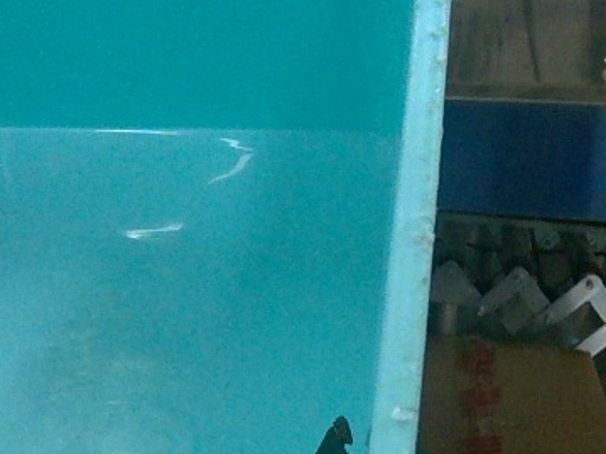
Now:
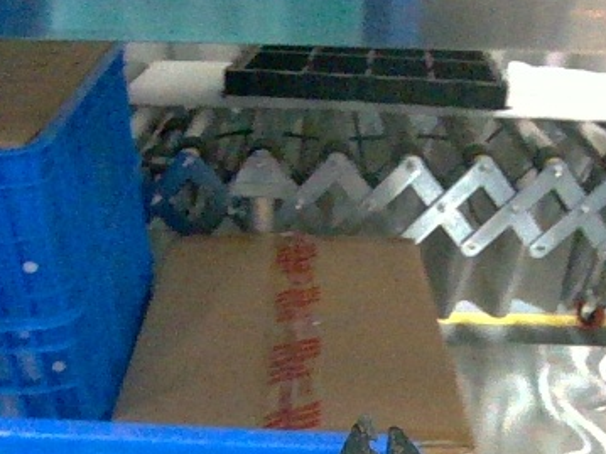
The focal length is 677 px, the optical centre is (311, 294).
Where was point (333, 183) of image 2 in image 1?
[515, 294]
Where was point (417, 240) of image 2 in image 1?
[593, 353]
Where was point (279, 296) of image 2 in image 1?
[462, 394]
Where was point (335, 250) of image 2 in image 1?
[512, 357]
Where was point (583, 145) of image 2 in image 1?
out of view
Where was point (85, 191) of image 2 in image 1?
hidden
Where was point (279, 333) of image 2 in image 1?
[464, 427]
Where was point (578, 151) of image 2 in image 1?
out of view
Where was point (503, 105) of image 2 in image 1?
out of view
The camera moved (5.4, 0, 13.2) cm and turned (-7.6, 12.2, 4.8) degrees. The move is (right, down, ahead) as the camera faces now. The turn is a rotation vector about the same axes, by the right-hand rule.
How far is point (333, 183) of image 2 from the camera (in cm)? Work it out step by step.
Same point in image 1: (515, 294)
Lens distortion: small
Corrected for the turn = (515, 294) rotated by (7.6, -12.2, -4.8) degrees = (362, 195)
Disparity in x = 362 - 333 = 29 px
Pixels from centre = 362 - 311 = 51 px
Depth = (focal length · move right - pixels from centre · move ahead) / disparity = (677 · 5.4 - 51 · 13.2) / 29 = (3655.8 - 673.2) / 29 = 2982.6 / 29 = 102.8 cm
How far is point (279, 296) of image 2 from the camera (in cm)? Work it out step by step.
Same point in image 1: (462, 394)
Lens distortion: small
Corrected for the turn = (462, 394) rotated by (7.6, -12.2, -4.8) degrees = (318, 295)
Disparity in x = 318 - 279 = 39 px
Pixels from centre = 318 - 311 = 7 px
Depth = (focal length · move right - pixels from centre · move ahead) / disparity = (677 · 5.4 - 7 · 13.2) / 39 = (3655.8 - 92.4) / 39 = 3563.4 / 39 = 91.4 cm
